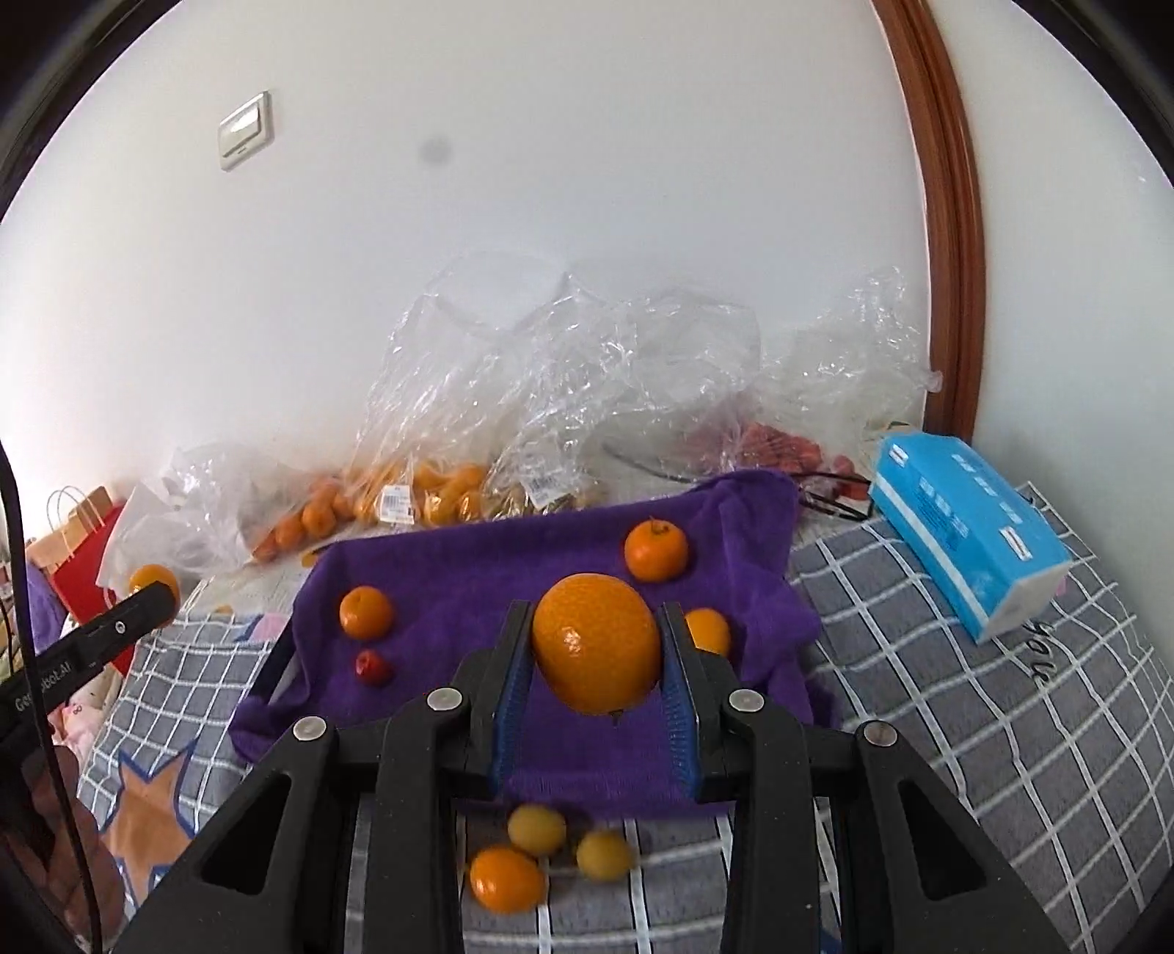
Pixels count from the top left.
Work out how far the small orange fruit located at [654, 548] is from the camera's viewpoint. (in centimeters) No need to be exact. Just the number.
29
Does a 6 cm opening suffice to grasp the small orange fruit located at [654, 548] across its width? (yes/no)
yes
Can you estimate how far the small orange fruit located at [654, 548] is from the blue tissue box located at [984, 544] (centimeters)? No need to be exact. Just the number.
21
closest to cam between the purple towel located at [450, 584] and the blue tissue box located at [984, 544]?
blue tissue box
